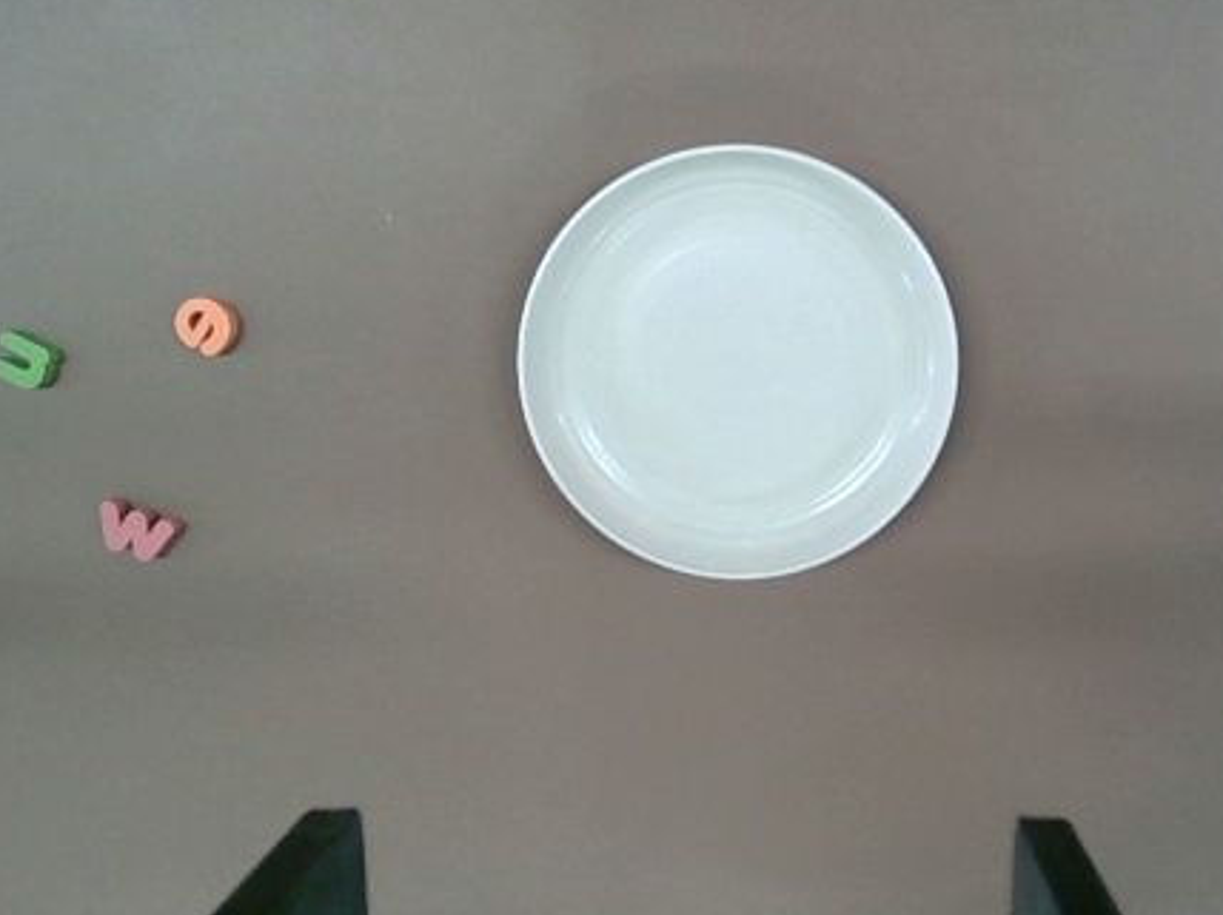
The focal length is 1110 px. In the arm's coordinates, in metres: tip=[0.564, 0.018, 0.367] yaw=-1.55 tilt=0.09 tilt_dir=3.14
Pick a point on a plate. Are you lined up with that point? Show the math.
Plate: pixel (736, 337)
Where the gripper would land: (741, 410)
Offset right in the picture ≈ -0.002 m
Offset up in the picture ≈ 0.035 m
Picture right, in the arm's axes = (cos(yaw), sin(yaw)) = (cos(-1.55), sin(-1.55)) = (0.021, -1.000)
Picture up, in the arm's axes = (-sin(yaw), cos(yaw)) = (1.000, 0.021)
Move = offset right × picture right + offset up × picture up = -0.002 × (0.021, -1.000) + 0.035 × (1.000, 0.021) = (0.035, 0.003) m
New position = tip + move = (0.564, 0.018) + (0.035, 0.003) = (0.599, 0.021) m
Distance to move = √(0.035² + 0.003²) = 0.035 m
Lined up (within 0.02 m)? 0.035 ≥ 0.02, so no
